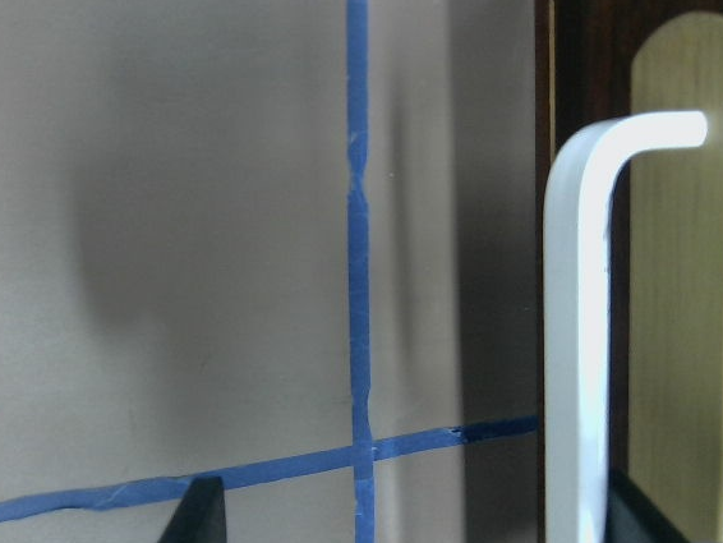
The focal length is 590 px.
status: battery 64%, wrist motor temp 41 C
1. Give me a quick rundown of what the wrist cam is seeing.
A pale bent handle stands out on the right, in front of a dark brown edge and a yellowish plate. The rest is a plain grayish surface with two strips of blue tape crossing each other. Dark gripper tips poke in along the bottom edge.
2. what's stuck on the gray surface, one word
Tape
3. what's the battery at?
64%
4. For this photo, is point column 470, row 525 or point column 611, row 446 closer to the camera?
point column 611, row 446
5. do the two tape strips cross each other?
Yes, they cross near the bottom of the view.
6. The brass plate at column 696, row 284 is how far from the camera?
about 6.3 inches
